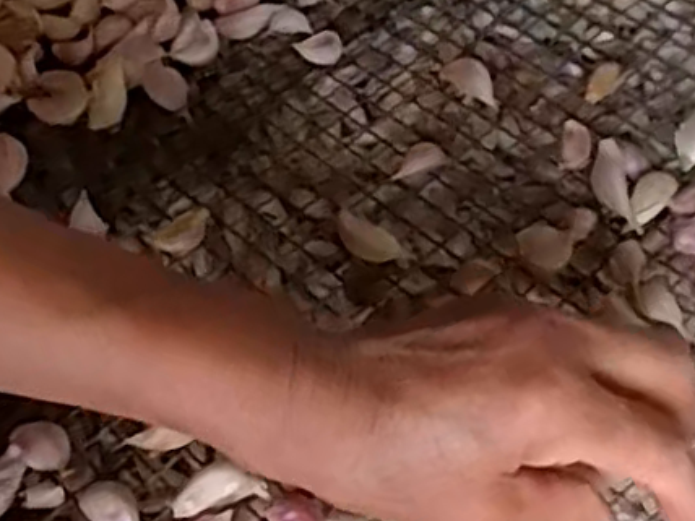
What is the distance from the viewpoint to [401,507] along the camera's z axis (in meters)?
0.274

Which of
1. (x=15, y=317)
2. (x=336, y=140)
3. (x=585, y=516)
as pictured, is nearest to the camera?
(x=15, y=317)

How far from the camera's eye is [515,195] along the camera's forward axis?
415mm

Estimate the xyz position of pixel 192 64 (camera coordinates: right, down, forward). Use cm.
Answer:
(-7.2, -9.1, 44.6)

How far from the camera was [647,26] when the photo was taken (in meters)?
0.455

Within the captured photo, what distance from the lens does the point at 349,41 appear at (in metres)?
0.466

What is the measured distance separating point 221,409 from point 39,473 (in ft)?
0.337

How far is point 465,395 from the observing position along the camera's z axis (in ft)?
0.872

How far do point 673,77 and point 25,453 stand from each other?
1.064ft

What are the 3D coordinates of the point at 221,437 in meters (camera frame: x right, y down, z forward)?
(-0.037, 0.052, 0.275)

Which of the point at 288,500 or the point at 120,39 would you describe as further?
the point at 120,39

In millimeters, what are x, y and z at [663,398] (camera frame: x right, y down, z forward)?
(96, 42, 284)

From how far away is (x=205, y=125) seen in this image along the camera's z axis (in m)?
0.439

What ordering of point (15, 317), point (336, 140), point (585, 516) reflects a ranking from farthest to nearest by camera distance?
point (336, 140) → point (585, 516) → point (15, 317)

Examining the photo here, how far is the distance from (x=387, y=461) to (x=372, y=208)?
16.4 centimetres

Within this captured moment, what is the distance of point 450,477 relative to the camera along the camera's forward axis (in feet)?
0.879

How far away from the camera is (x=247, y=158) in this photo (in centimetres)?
43.6

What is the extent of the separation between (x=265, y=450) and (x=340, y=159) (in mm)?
188

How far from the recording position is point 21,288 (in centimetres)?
26.0

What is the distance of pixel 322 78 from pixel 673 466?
25.3cm

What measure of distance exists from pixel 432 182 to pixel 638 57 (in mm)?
121

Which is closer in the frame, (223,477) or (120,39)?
(223,477)

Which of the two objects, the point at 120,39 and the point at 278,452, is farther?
the point at 120,39
